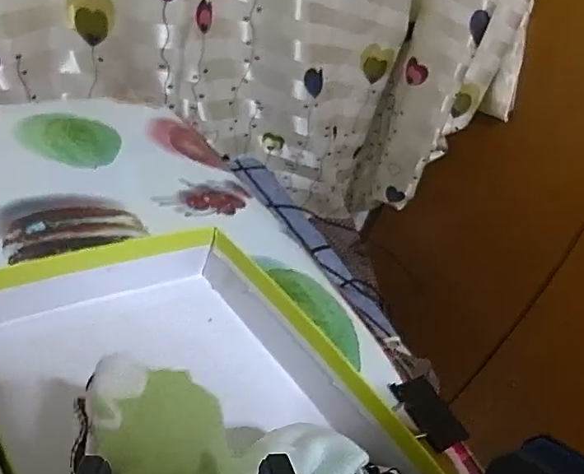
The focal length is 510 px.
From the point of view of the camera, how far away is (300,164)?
0.858 m

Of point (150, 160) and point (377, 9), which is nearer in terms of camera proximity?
point (150, 160)

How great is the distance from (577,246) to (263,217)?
0.650 m

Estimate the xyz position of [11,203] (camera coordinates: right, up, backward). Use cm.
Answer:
(-18.0, 2.8, -29.5)

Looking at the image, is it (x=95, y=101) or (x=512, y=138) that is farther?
(x=512, y=138)

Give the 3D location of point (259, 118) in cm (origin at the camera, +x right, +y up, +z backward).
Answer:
(-4.5, 18.6, -77.9)

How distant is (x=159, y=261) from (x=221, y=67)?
0.493 metres

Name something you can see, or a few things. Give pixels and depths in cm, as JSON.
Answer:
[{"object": "desk", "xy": [103, 175], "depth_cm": 35.3}, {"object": "white box", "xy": [103, 307], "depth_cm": 24.6}]

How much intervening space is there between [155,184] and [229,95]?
399 millimetres

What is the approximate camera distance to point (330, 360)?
23.7 centimetres

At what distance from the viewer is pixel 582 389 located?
76.7 centimetres

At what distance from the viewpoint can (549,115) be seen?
0.796 meters

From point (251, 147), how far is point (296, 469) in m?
0.688

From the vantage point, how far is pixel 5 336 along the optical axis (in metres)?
0.207

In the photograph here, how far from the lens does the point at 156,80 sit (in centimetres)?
60.0

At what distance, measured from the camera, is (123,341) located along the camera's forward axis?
0.766ft

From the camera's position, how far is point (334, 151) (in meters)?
0.886
